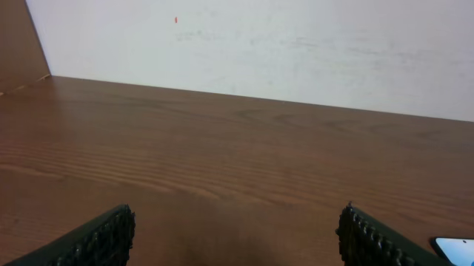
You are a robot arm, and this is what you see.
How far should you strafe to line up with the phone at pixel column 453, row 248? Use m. Right 0.244 meters.
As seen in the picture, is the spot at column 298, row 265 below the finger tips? Yes.
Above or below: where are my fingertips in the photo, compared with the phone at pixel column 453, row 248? Above.
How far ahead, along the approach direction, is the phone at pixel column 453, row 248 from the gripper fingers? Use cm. 11.6 centimeters.
